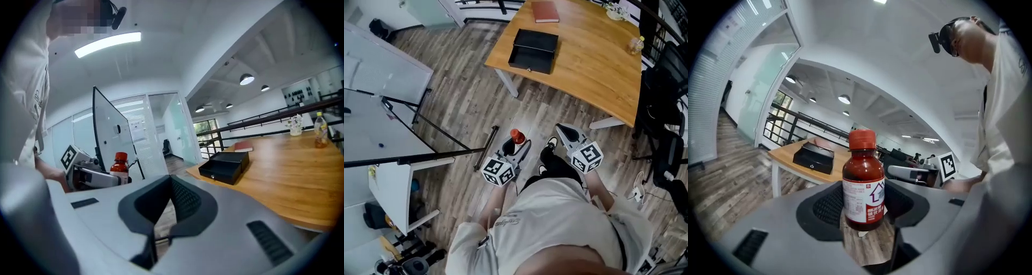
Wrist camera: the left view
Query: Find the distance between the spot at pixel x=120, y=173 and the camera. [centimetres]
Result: 16 cm
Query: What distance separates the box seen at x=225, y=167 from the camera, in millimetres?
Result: 464 mm
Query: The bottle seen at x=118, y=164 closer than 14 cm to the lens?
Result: Nope
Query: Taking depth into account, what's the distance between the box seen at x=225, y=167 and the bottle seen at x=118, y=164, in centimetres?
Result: 58 cm
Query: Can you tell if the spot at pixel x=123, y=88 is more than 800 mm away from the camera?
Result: Yep
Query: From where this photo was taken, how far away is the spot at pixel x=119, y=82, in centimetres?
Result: 185 cm
